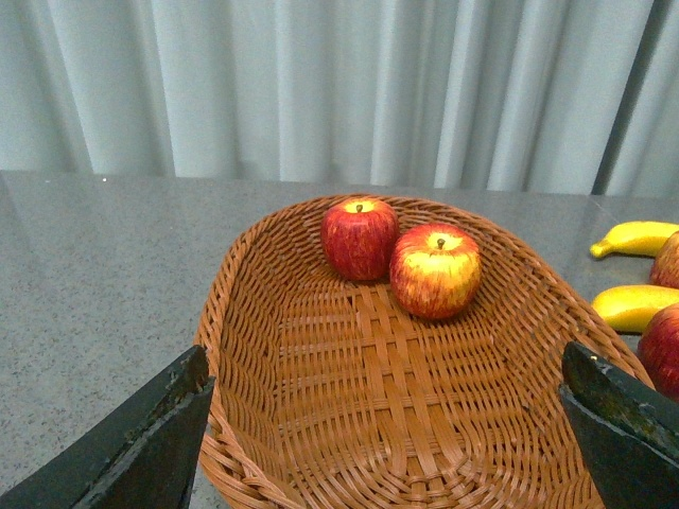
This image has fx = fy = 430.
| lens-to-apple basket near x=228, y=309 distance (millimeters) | 270 |
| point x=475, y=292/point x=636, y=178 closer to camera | point x=475, y=292 |
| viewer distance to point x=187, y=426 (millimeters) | 84 |
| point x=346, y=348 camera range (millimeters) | 308 |
